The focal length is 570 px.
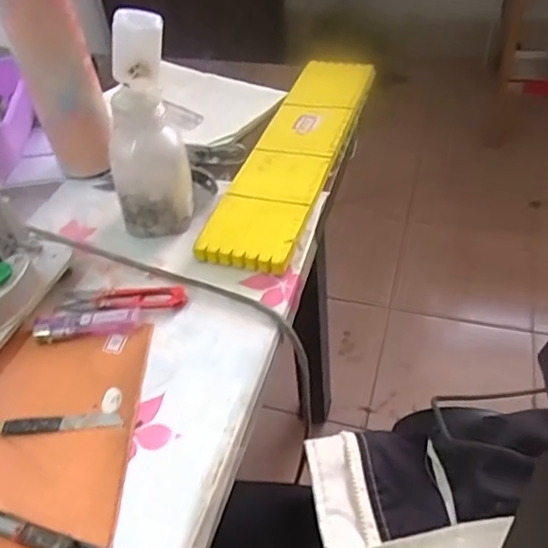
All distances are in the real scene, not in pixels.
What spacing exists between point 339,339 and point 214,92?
2.325 ft

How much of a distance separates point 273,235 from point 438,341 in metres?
0.880

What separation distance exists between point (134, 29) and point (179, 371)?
0.237 m

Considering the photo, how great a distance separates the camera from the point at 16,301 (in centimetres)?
42.5

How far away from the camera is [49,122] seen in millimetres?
529

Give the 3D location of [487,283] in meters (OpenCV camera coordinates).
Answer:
(0.586, 0.026, 1.559)

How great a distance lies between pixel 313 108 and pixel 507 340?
833 mm

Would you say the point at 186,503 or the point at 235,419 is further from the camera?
the point at 235,419

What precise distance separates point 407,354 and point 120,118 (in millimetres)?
958

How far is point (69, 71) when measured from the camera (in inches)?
19.69

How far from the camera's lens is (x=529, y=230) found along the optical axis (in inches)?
57.47

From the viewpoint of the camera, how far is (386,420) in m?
1.110

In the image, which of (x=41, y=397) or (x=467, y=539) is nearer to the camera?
(x=467, y=539)

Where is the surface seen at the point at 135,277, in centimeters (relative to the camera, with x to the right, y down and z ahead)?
(-11.2, 0.2, 46.3)

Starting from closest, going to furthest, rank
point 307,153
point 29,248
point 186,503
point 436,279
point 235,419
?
point 186,503 < point 235,419 < point 29,248 < point 307,153 < point 436,279

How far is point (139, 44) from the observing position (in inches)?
15.14

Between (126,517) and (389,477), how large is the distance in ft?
0.608

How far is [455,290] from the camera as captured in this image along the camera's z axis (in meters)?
1.572

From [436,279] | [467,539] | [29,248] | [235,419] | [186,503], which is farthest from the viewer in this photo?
[436,279]

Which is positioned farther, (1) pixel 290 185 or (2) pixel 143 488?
(1) pixel 290 185

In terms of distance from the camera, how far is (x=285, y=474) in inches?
38.84

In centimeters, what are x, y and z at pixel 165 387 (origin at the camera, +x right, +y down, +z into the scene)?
(-7.4, 7.7, 39.6)

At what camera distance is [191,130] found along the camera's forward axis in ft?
2.010
